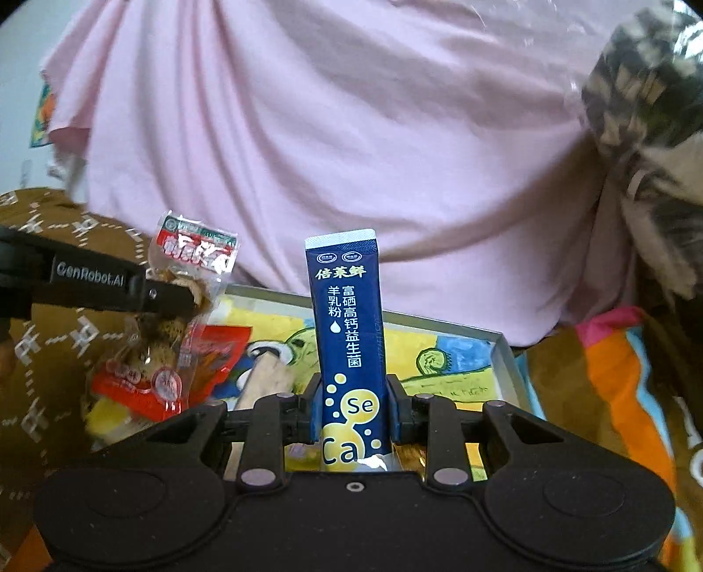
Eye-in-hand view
Report the depth value at the spot at pixel [368, 287].
Around 14 centimeters.
How much distance lies between the spot at pixel [510, 71] and the shallow grey tray at [505, 351], point to point?
Around 35 centimeters.
Give the 3D distance separating the bright cartoon-print blanket at [614, 368] and the stiffer blue sachet at [349, 343].
Around 29 centimeters.
Is the bright cartoon-print blanket at [614, 368] less than 60 centimeters from the camera?
Yes.
